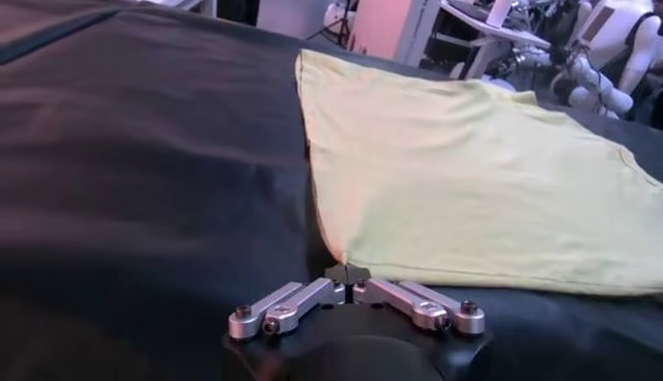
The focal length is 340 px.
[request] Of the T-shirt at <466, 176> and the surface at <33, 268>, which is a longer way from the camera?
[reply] The T-shirt at <466, 176>.
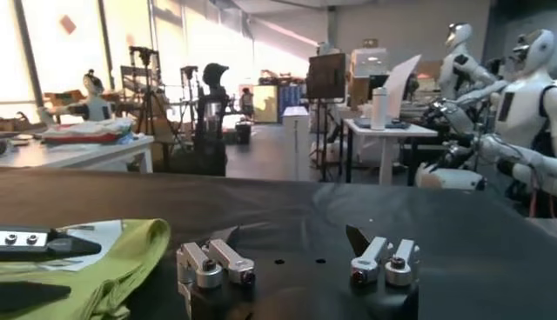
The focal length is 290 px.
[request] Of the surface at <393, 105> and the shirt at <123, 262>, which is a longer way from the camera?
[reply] The surface at <393, 105>.
